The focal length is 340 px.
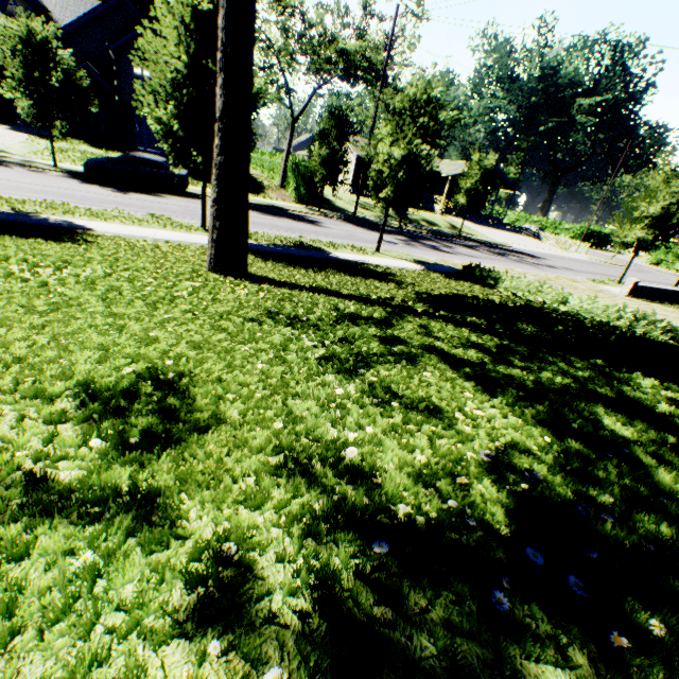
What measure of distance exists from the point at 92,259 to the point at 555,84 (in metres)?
97.3

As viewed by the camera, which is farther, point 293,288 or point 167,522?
point 293,288

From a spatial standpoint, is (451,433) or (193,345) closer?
(451,433)

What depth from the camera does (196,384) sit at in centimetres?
271

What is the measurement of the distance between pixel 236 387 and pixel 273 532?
4.20 ft

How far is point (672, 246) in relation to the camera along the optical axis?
43719 mm

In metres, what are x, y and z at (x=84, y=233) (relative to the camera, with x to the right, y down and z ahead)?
(-6.86, -2.84, 9.13)

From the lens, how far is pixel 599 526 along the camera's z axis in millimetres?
2012

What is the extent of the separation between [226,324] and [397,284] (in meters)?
6.36

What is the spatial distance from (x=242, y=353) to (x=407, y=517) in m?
2.19

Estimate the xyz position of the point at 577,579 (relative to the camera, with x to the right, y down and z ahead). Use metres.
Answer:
(1.17, 1.18, 1.67)

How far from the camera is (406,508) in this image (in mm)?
1951

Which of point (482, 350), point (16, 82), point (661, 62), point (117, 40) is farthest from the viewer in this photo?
point (661, 62)

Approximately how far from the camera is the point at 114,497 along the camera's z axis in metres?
1.69

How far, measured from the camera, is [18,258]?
5723 millimetres

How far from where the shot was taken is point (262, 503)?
5.86ft

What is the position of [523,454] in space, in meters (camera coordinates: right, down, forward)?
(1.37, 0.86, 2.53)

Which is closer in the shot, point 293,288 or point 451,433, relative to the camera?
point 451,433

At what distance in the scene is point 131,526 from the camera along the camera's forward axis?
157 cm

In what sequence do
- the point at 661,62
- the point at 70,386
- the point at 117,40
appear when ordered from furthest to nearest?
the point at 661,62 > the point at 117,40 > the point at 70,386

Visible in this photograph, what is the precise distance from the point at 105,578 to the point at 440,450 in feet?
6.38

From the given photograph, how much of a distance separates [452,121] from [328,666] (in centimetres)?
1476

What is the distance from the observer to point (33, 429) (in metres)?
1.98
